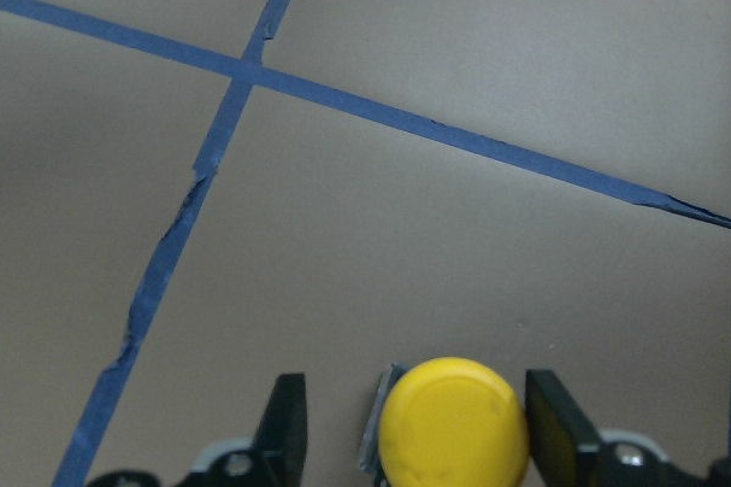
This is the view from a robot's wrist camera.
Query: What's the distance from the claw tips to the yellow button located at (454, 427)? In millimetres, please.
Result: 22
